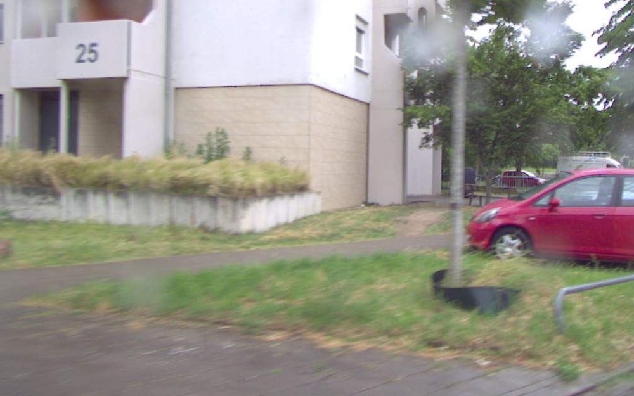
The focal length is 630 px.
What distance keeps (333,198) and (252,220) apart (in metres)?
5.07

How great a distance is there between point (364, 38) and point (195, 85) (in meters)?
5.66

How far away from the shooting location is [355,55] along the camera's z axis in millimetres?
17883

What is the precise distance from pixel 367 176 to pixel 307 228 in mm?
7094

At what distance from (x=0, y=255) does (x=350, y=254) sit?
4.59 meters

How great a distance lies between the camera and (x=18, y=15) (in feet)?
58.5

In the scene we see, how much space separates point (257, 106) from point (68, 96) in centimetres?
520

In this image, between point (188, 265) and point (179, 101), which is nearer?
point (188, 265)

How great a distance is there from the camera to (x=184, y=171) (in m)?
12.2

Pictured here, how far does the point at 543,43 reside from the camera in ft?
55.6

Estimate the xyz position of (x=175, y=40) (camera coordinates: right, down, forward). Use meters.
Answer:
(-3.67, -3.97, 16.49)

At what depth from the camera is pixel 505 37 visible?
19.3 metres

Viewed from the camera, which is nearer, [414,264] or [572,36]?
[414,264]

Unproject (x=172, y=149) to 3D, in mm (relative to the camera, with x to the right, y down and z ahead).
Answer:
(-3492, -1135, 15488)

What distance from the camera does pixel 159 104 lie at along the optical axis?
1601 centimetres

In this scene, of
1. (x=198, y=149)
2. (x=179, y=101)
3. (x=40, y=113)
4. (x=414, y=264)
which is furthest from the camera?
(x=40, y=113)

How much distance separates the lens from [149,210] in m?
12.3

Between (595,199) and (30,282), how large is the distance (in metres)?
7.60

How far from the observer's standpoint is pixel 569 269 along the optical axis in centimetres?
817

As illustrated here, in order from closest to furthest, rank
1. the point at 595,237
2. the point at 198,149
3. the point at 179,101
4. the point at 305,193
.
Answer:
the point at 595,237, the point at 305,193, the point at 198,149, the point at 179,101

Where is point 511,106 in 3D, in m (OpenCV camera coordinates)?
(5.53, -2.50, 17.54)

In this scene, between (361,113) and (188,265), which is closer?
(188,265)

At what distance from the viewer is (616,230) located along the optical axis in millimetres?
9020
